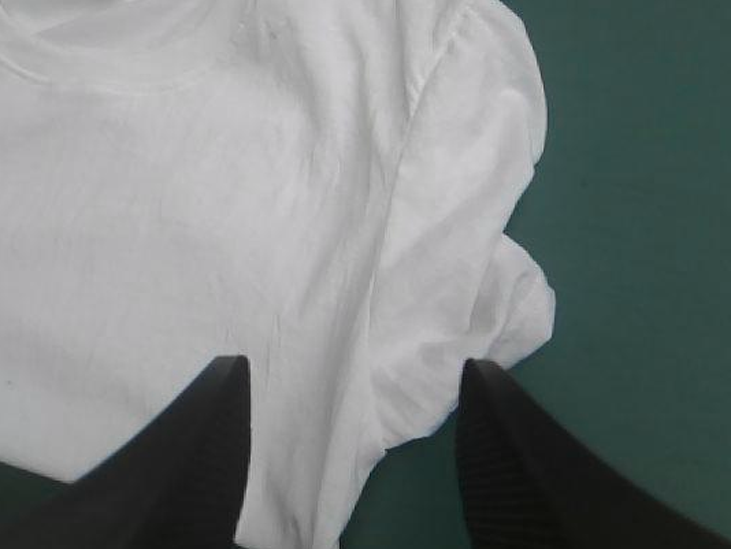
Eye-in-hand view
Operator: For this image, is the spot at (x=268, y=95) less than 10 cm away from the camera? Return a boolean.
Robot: false
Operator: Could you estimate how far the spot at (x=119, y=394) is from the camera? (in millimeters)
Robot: 322 mm
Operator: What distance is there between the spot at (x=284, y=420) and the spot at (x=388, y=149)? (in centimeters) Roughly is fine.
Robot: 13 cm
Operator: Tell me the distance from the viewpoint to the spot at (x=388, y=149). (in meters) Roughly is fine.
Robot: 0.32 m
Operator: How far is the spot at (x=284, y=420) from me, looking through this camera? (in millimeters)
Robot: 310 mm
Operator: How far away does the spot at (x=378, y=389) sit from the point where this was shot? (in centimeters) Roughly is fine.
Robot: 29 cm
